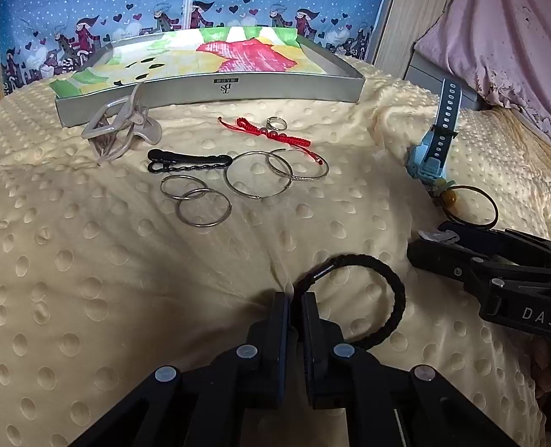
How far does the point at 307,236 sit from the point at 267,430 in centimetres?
9.5

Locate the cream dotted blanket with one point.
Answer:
[63,269]

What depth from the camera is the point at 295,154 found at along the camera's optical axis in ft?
0.644

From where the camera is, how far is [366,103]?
0.286 meters

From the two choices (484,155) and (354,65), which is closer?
(484,155)

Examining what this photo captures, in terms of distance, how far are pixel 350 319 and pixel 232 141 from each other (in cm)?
14.9

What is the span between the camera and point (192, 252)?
11.6 centimetres

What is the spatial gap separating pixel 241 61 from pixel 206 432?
1.345 feet

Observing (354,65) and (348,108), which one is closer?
(348,108)

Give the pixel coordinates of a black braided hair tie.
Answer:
[386, 278]

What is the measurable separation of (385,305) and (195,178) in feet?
0.427

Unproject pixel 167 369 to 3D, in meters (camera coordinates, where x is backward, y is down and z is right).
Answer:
(-0.063, 0.042, -0.032)

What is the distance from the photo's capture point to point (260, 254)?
12.1 centimetres

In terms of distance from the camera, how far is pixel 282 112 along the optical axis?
25.4 centimetres

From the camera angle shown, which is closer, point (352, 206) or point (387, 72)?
point (352, 206)

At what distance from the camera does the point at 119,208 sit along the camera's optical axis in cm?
12.4

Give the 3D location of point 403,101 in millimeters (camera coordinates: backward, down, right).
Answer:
(-334, -189, 191)

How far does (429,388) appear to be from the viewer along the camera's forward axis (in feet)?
0.165

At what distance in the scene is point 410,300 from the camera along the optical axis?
12.2 cm

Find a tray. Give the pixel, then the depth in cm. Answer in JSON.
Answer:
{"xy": [212, 87], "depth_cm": 22.3}
